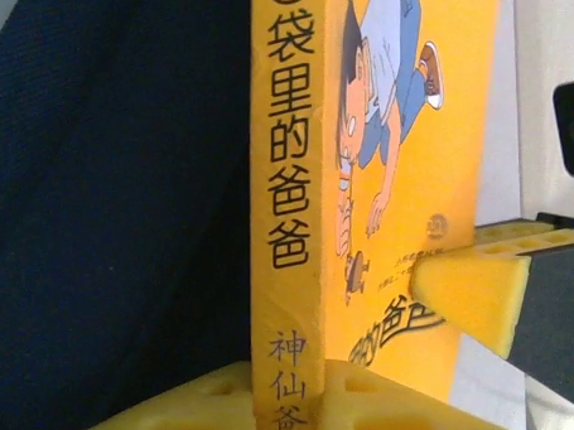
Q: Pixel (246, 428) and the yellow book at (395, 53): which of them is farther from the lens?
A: The yellow book at (395, 53)
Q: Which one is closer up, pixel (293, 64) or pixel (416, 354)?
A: Pixel (293, 64)
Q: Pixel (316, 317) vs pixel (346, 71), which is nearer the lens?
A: Pixel (316, 317)
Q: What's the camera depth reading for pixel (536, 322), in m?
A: 0.16 m
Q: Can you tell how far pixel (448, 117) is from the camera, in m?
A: 0.17 m
